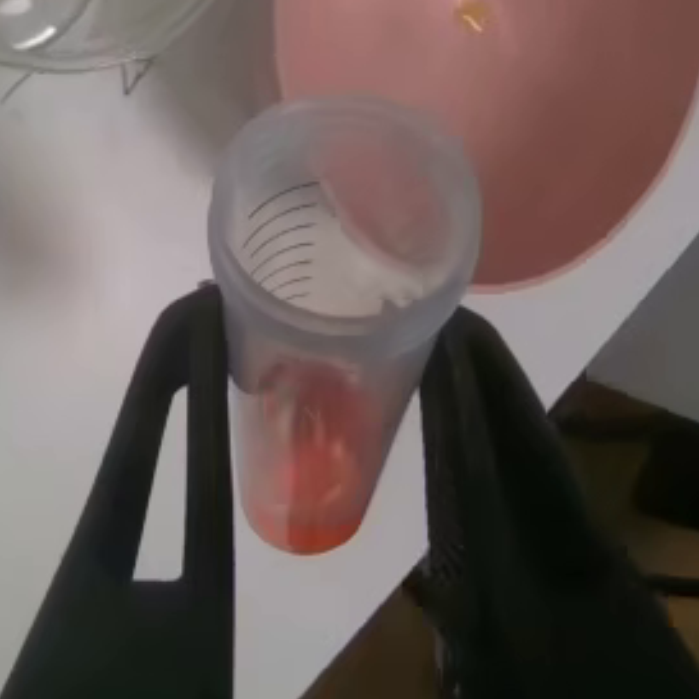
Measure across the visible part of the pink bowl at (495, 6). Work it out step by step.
True size ≈ 13.1 cm
Opposite edges: (282, 88), (697, 88)
Apparent size = 697 − 282 = 415 px
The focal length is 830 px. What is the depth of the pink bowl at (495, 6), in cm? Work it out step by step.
Distance from the camera = focal length × true size / apparent size = 830 × 13.1 / 415 = 26.2 cm
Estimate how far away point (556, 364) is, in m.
0.368
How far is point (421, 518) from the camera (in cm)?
36.0
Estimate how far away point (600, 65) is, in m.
0.278
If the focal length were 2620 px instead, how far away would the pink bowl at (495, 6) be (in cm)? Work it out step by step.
Distance from the camera = focal length × true size / apparent size = 2620 × 13.1 / 415 = 82.7 cm
